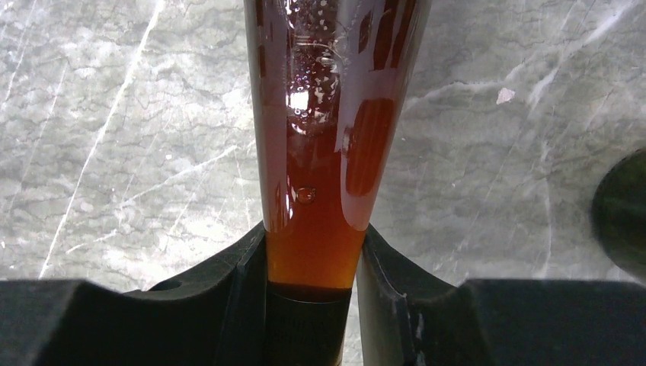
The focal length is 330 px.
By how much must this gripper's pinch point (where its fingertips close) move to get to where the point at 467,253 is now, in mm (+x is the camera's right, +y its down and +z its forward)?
(85, 23, 39)

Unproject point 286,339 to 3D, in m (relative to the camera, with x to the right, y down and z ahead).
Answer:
(-0.015, 0.056, 0.117)

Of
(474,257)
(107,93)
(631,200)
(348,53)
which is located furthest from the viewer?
(107,93)

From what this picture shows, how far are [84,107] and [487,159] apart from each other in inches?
10.01

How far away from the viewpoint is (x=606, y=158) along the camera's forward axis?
0.560ft

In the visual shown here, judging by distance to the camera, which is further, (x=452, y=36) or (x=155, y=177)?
(x=155, y=177)

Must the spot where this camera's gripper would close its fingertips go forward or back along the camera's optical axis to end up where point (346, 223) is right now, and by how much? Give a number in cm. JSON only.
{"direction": "back", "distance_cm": 3.8}

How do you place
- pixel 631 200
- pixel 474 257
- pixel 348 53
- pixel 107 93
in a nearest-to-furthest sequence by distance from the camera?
pixel 348 53, pixel 631 200, pixel 474 257, pixel 107 93

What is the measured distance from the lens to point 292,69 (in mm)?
97

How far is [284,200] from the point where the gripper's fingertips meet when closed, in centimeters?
4.4

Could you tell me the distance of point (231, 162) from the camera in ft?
0.671

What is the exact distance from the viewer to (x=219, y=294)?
0.220ft

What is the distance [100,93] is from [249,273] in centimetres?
19.6

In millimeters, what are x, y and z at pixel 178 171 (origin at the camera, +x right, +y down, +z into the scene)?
(-96, -6, 211)

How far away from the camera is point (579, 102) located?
16.9 cm

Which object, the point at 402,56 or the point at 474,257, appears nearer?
the point at 402,56

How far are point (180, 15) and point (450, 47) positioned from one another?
15.8 cm

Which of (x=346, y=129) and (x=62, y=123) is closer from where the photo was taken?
(x=346, y=129)

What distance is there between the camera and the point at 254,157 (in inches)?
7.94

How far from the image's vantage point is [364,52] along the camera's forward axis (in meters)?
0.095

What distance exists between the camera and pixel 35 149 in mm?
227

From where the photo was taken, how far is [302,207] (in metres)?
0.107

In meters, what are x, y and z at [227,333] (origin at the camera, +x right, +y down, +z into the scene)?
(-0.022, 0.033, 0.070)

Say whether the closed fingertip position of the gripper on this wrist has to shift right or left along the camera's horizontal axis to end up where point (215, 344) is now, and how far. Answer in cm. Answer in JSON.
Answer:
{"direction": "left", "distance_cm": 1.6}

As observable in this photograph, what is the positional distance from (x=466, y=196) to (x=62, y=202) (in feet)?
0.878

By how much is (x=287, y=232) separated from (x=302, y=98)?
0.044 metres
